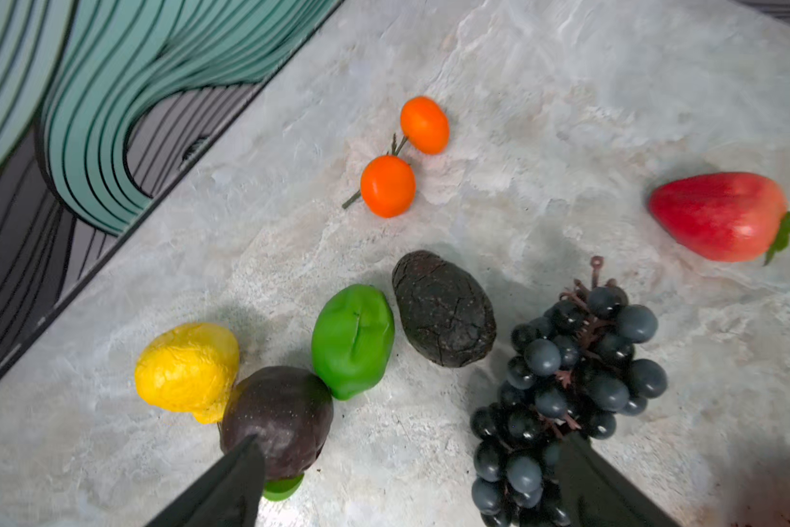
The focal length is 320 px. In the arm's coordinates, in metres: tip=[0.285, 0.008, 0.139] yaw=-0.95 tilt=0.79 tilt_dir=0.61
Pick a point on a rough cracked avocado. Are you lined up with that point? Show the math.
Rough cracked avocado: at (444, 309)
Where the gripper would land if lowered vertically: (409, 404)
Error right in the picture ≈ 0.021 m
Error up in the picture ≈ 0.051 m
Picture right, in the arm's axes = (cos(yaw), sin(yaw)) = (cos(-0.95), sin(-0.95)) = (0.582, -0.813)
Picture up, in the arm's axes = (-sin(yaw), cos(yaw)) = (0.813, 0.582)
Move = error right · picture right + error up · picture up = 0.021 · (0.582, -0.813) + 0.051 · (0.813, 0.582) = (0.054, 0.013) m
Goal = tip + move = (0.285, 0.008) + (0.054, 0.013) = (0.339, 0.021) m
Distance to move = √(0.054² + 0.013²) = 0.056 m
Lined up (within 0.02 m)? 0.056 ≥ 0.02, so no
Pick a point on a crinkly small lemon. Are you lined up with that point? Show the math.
Crinkly small lemon: at (187, 367)
Where the gripper would land if lowered vertically: (409, 404)
Error right in the picture ≈ -0.126 m
Error up in the picture ≈ 0.022 m
Picture right, in the arm's axes = (cos(yaw), sin(yaw)) = (cos(-0.95), sin(-0.95)) = (0.582, -0.813)
Picture up, in the arm's axes = (-sin(yaw), cos(yaw)) = (0.813, 0.582)
Move = error right · picture right + error up · picture up = -0.126 · (0.582, -0.813) + 0.022 · (0.813, 0.582) = (-0.055, 0.115) m
Goal = tip + move = (0.285, 0.008) + (-0.055, 0.115) = (0.230, 0.123) m
Distance to move = √((-0.055)² + 0.115²) = 0.127 m
Lined up (within 0.02 m)? 0.127 ≥ 0.02, so no
